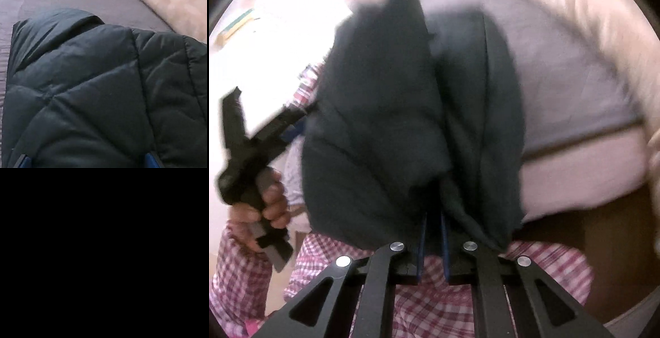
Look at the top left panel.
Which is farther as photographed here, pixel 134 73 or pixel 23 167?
pixel 134 73

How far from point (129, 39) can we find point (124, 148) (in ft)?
0.268

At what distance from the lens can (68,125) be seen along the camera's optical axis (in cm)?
11.5

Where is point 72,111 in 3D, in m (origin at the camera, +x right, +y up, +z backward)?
(-0.020, -0.017, -0.120)

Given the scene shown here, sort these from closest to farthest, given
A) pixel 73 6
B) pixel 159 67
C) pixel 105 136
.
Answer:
1. pixel 105 136
2. pixel 159 67
3. pixel 73 6

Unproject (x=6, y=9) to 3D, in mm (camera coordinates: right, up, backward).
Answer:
(-256, 212, -441)

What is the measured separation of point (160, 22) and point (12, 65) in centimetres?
60.5

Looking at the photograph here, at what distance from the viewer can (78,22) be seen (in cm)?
16.9

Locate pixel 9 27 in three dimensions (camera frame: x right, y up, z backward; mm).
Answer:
(-205, 133, -377)

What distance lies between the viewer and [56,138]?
0.367ft

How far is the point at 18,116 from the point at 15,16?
38.2 cm

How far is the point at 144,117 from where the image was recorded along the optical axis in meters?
0.123

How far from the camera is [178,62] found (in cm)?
13.8

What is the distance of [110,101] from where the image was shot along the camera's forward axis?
0.405ft

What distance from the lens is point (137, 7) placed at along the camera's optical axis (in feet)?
2.338

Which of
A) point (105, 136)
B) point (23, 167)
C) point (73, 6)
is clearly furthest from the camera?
point (73, 6)

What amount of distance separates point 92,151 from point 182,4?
69.3 centimetres

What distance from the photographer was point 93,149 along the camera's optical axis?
0.361 ft

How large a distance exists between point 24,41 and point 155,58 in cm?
12.6

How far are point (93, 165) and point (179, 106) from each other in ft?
0.233

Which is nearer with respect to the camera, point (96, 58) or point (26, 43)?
point (96, 58)

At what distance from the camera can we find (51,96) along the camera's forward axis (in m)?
0.128
